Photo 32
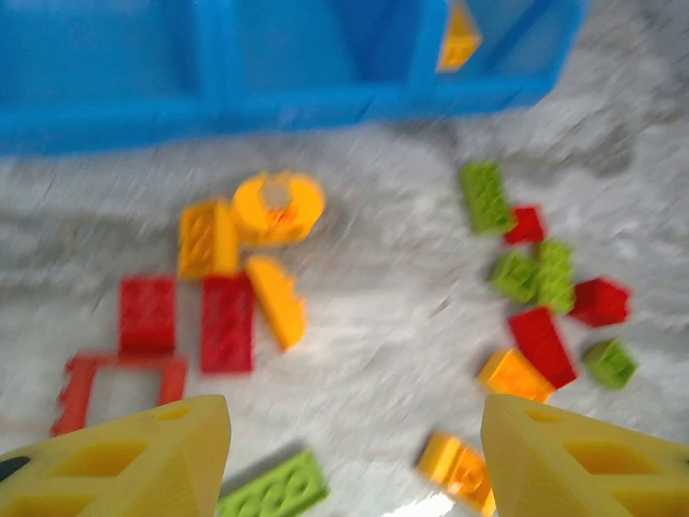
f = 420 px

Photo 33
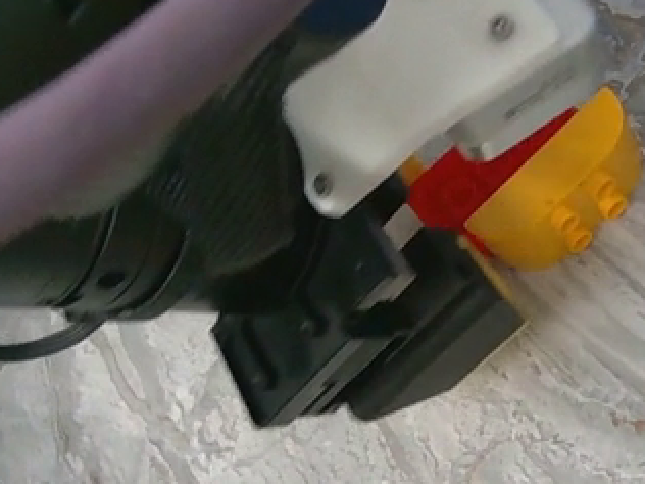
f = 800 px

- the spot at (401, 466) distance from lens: 10.8 inches
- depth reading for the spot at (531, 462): 9.8 inches
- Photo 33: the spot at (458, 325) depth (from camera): 8.4 inches
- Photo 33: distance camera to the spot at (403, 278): 7.5 inches
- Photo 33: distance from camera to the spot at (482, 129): 6.9 inches
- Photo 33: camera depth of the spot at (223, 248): 6.8 inches
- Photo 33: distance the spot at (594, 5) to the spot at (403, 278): 6.7 inches
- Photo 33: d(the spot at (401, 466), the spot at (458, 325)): 3.2 inches
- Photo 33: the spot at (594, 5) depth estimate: 11.7 inches
